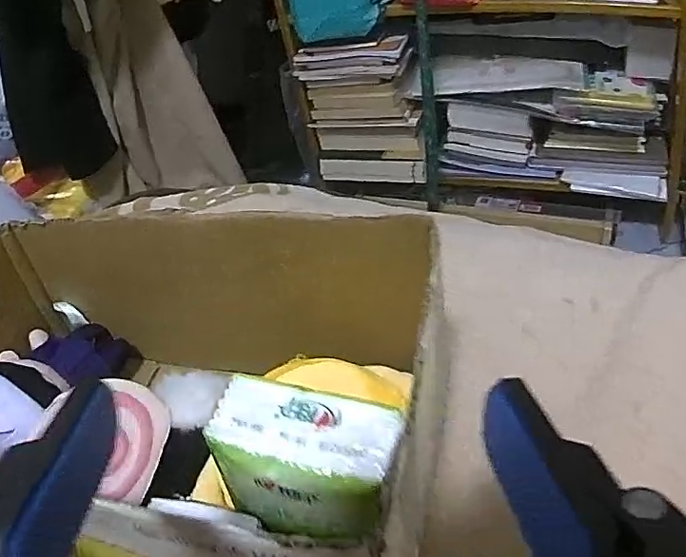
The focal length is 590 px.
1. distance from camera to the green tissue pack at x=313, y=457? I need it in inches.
roughly 6.0 in
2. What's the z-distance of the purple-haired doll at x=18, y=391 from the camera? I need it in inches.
roughly 10.4 in
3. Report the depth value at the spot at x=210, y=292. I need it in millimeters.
roughly 290 mm
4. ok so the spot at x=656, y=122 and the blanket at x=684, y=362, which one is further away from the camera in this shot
the spot at x=656, y=122
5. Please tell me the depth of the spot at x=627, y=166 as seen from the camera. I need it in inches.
roughly 36.5 in
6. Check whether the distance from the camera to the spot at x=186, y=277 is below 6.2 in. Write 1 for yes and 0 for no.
0
